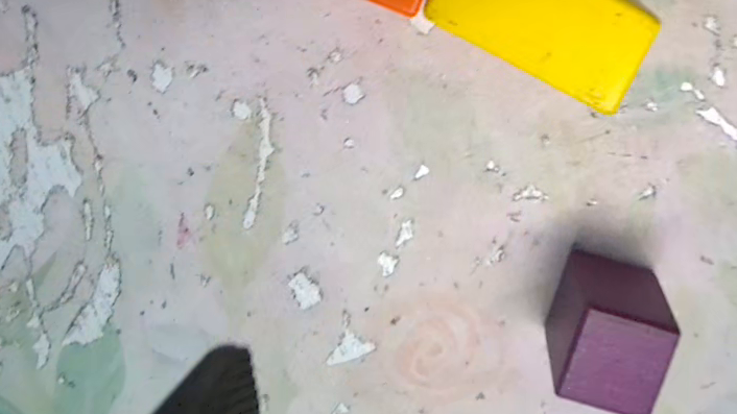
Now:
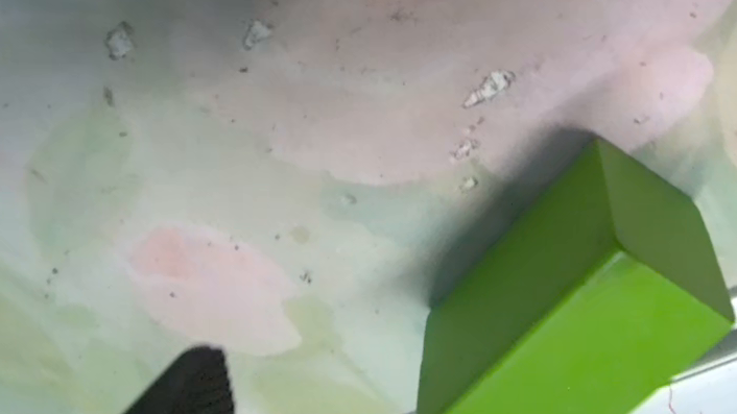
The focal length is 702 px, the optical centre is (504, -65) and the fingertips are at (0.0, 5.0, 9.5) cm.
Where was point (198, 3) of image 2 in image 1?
[311, 389]
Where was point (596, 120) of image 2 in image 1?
out of view
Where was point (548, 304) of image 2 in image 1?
out of view
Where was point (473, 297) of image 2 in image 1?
out of view
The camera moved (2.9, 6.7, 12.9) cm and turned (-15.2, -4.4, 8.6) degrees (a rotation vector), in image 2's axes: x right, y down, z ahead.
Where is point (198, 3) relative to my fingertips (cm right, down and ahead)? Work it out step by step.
Match in image 1: (311, 389)
Lens distortion: small
Corrected for the turn = (311, 389) rotated by (15.2, 4.4, -8.6) degrees = (435, 171)
Shift in x = 435 − 198 = 237 px
Pixels from centre = 435 − 504 = -69 px
Depth = (focal length × move right − pixels from centre × move ahead) ÷ shift = (702 × 2.9 − (-69) × 12.9) ÷ 237 = (2035.8 − (-890.1)) ÷ 237 = 2925.9 ÷ 237 = 12.3 cm
Right of the camera = (x − centre x) × depth ÷ focal length = (198 − 504) × 12.3 ÷ 702 = -5.4 cm
Down from the camera = (y − centre y) × depth ÷ focal length = (3 − (-65)) × 12.3 ÷ 702 = 1.2 cm
Offset = (right, down, depth) − fingertips = (-5.4, 1.2, 12.3) − (0.0, 5.0, 9.5) = (-5.4, -3.8, 2.8) cm
Would the fingertips close on that exact spot? no
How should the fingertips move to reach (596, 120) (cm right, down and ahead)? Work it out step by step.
Match in image 1: out of view, so can't triangulate
Depth ≈ 13.9 cm
Right of the camera ≈ 1.8 cm
Down from the camera ≈ 3.4 cm
Offset = (right, down, depth) − fingertips = (1.8, 3.4, 13.9) − (0.0, 5.0, 9.5) = (1.8, -1.6, 4.4) cm
Would the fingertips close on that exact spot? no
